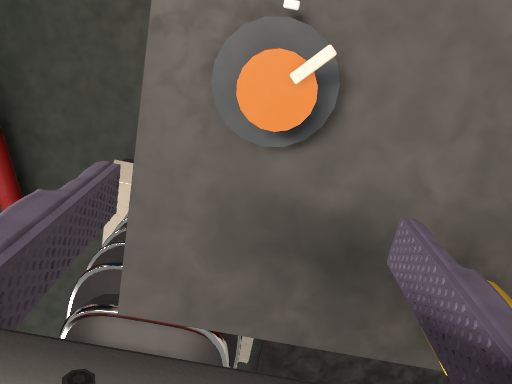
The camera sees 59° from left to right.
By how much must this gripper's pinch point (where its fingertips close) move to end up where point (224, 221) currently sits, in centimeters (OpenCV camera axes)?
(-3.5, 2.2, 28.7)

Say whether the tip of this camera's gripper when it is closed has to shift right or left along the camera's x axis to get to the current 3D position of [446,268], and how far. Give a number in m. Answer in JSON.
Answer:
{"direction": "right", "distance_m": 0.067}

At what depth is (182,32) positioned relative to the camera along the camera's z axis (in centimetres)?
43.3

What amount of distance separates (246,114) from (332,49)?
0.08 meters

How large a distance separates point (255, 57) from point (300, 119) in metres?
0.06

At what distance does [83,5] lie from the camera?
126.7 cm

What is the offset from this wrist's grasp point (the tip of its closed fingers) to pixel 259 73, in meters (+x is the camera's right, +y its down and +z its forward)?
(0.002, -0.105, 0.151)

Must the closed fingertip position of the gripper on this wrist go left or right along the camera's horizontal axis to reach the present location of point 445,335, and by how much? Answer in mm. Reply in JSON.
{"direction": "right", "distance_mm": 61}

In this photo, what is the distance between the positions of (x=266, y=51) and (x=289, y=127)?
0.06 meters

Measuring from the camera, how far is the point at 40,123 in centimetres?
137.6

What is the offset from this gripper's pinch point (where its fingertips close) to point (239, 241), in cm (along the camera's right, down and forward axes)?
(-1.9, 4.5, 29.4)

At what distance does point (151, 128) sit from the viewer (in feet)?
1.52

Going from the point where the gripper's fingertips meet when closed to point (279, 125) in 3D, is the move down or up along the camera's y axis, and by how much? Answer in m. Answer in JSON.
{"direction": "up", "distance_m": 0.065}

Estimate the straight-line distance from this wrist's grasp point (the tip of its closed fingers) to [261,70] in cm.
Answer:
18.5

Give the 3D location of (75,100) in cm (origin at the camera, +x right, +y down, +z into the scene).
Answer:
(-54.2, -27.5, 135.2)

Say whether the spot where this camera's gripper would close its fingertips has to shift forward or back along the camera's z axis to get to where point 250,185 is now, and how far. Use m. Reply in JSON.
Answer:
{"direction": "forward", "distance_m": 0.273}

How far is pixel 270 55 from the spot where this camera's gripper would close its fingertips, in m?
0.19

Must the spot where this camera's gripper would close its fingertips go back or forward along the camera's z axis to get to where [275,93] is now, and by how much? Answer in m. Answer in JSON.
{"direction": "forward", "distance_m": 0.156}

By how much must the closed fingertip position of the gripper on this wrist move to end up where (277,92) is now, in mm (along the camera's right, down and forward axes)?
(17, -91, 156)

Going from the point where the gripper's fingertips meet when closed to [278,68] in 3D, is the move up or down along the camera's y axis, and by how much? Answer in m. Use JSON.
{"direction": "up", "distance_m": 0.109}
